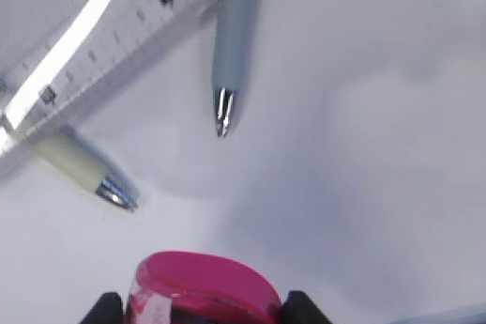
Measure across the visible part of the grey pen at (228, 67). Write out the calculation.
Physical span ≈ 1.1 cm
Opposite edges: (212, 65), (245, 69)
Apparent span = sqrt((245 - 212)^2 + (69 - 65)^2) = 33 px
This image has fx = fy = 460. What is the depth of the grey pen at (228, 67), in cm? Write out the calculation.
Distance = focal length * physical span / apparent span = 460 * 1.1 / 33 = 15.3 cm
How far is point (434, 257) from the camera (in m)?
0.180
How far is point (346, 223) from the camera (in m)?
0.178
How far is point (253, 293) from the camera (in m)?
0.106
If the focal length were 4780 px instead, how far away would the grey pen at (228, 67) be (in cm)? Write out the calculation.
Distance = focal length * physical span / apparent span = 4780 * 1.1 / 33 = 159.3 cm
